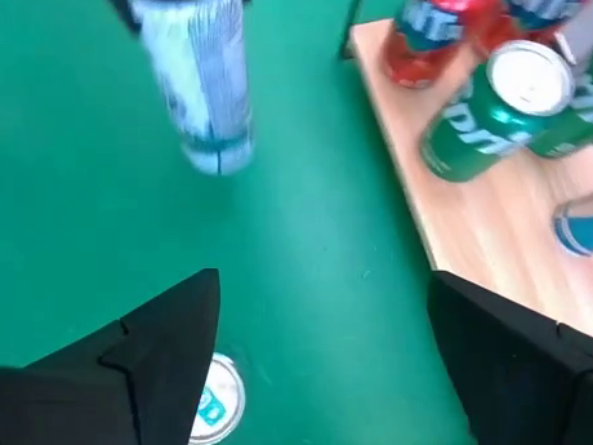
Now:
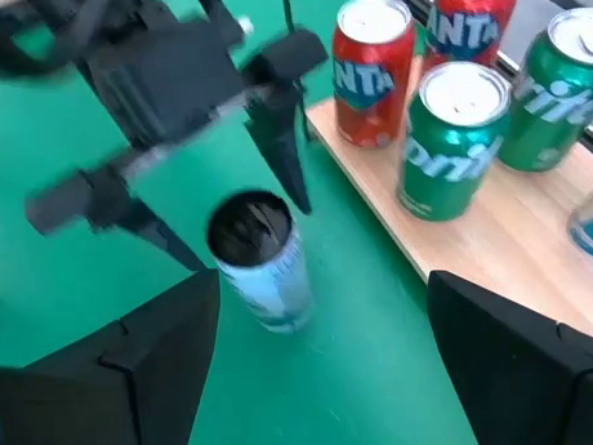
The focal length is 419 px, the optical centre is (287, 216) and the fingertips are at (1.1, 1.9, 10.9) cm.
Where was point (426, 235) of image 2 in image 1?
[433, 189]
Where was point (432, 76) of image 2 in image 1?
[505, 49]
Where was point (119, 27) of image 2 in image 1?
out of view
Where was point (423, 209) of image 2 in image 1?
[441, 167]
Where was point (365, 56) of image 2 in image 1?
[446, 0]
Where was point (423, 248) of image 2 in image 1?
[428, 202]
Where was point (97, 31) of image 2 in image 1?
out of view
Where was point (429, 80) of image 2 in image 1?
[501, 52]
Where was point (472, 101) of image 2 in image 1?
[532, 85]
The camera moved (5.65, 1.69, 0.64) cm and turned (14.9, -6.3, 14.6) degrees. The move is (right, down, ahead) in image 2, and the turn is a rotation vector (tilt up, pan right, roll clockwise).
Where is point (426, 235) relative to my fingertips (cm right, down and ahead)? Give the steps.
Match in image 1: (433, 189)
Lens distortion: small
Without the rotation = (433, 189) rotated by (-14.9, 6.3, -14.6) degrees = (490, 255)
Shift in x = 490 − 426 = 64 px
Pixels from centre = 490 − 287 = 203 px
Depth = (focal length × move right − pixels from centre × move ahead) / shift = (419 × 5.65 − 203 × 0.64) / 64 = (2367.35 − 129.92) / 64 = 2237.43 / 64 = 35.0 cm
Right of the camera = (x − centre x) × depth / focal length = (426 − 287) × 35.0 / 419 = 11.6 cm
Down from the camera = (y − centre y) × depth / focal length = (235 − 216) × 35.0 / 419 = 1.6 cm
From the fingertips = (right, down, depth) − fingertips = (11.6, 1.6, 35.0) − (1.1, 1.9, 10.9) = (10.5, -0.3, 24.1) cm
Between the fingers? no
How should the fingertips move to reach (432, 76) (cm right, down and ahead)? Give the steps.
Match in image 1: (505, 49)
Lens distortion: small
Without the rotation = (505, 49) rotated by (-14.9, 6.3, -14.6) degrees = (510, 106)
Shift in x = 510 − 432 = 78 px
Pixels from centre = 510 − 287 = 223 px
Depth = (focal length × move right − pixels from centre × move ahead) / shift = (419 × 5.65 − 223 × 0.64) / 78 = (2367.35 − 142.72) / 78 = 2224.63 / 78 = 28.5 cm
Right of the camera = (x − centre x) × depth / focal length = (432 − 287) × 28.5 / 419 = 9.9 cm
Down from the camera = (y − centre y) × depth / focal length = (76 − 216) × 28.5 / 419 = -9.5 cm
From the fingertips = (right, down, depth) − fingertips = (9.9, -9.5, 28.5) − (1.1, 1.9, 10.9) = (8.8, -11.4, 17.6) cm
Between the fingers? no
